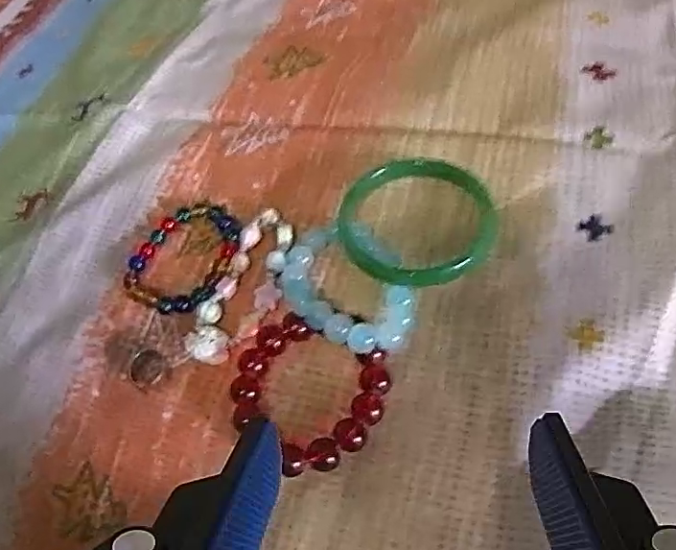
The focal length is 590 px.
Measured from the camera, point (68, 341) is 28.2cm away.
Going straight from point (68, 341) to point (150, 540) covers 23.3cm.
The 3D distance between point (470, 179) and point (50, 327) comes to 23.0cm.
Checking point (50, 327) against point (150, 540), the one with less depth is point (150, 540).
